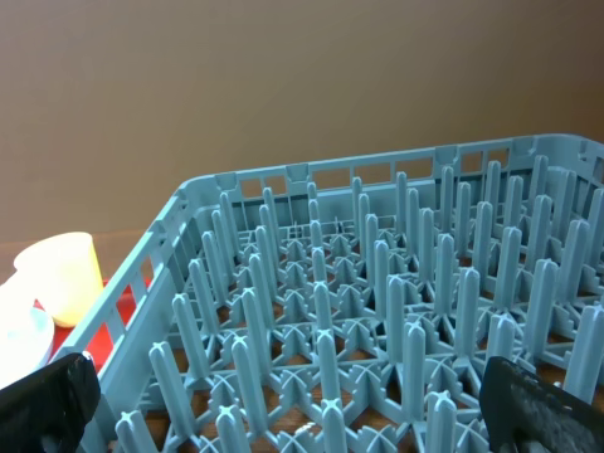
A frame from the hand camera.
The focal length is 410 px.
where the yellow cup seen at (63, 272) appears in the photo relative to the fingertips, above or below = above
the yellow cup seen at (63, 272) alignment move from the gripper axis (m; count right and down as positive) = -0.22, 0.13
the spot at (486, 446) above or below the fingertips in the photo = below
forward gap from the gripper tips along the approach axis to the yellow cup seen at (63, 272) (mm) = 267
